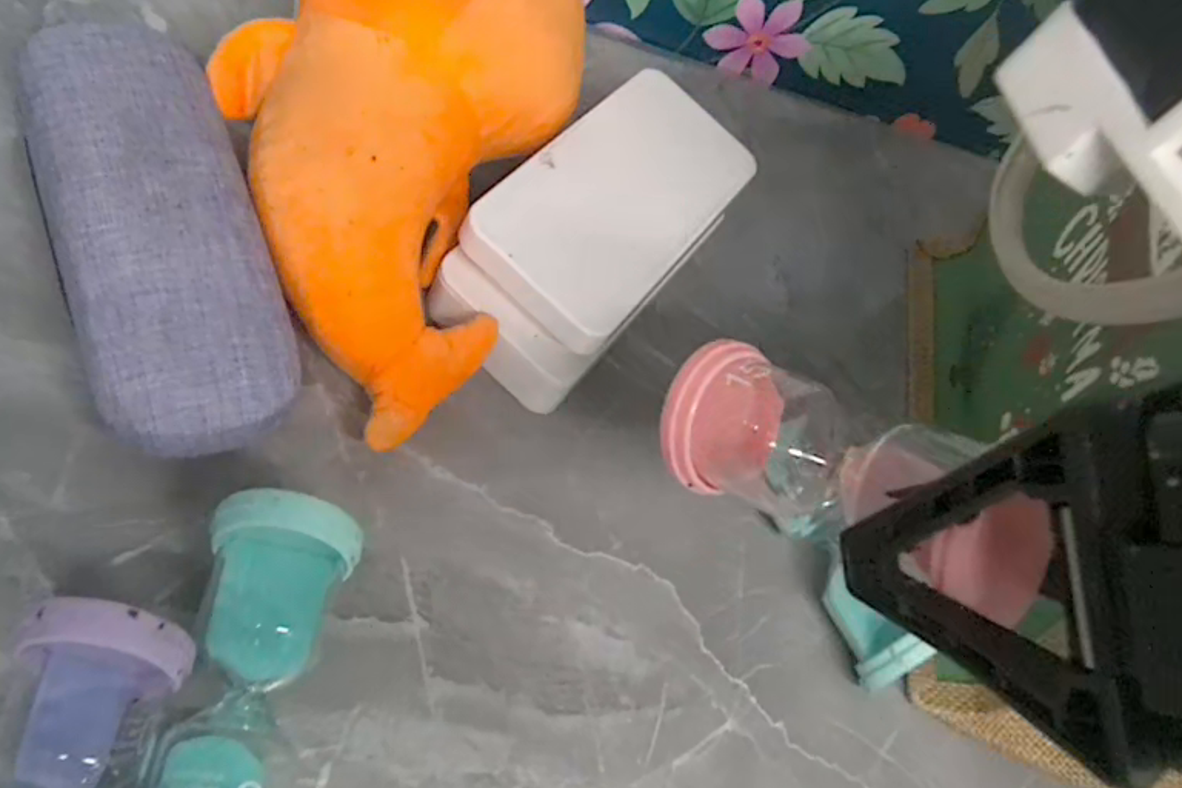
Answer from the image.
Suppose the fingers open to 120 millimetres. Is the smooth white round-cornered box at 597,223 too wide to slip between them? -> no
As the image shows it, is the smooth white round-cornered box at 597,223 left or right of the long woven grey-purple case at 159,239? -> right
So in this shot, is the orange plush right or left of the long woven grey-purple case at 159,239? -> right
